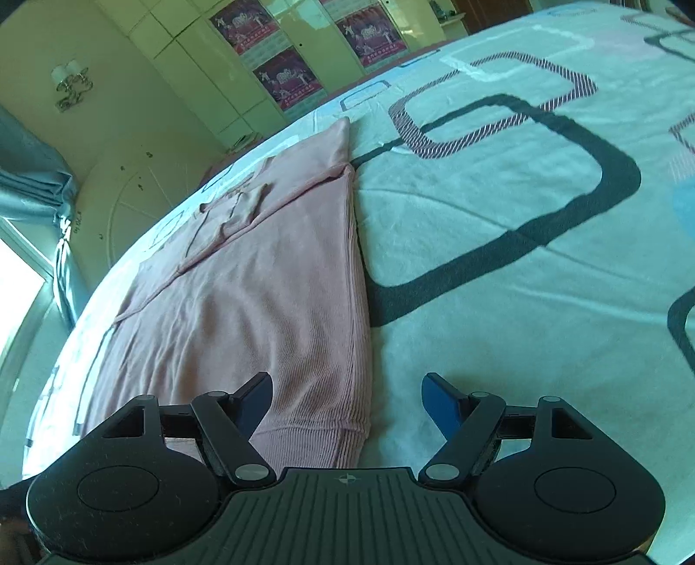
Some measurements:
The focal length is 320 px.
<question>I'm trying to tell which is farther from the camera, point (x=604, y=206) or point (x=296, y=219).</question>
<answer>Point (x=296, y=219)</answer>
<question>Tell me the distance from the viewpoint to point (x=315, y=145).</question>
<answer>471 millimetres</answer>
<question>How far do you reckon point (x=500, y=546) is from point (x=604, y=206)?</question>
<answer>220 millimetres</answer>
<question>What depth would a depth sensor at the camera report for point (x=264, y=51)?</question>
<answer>1893 millimetres</answer>
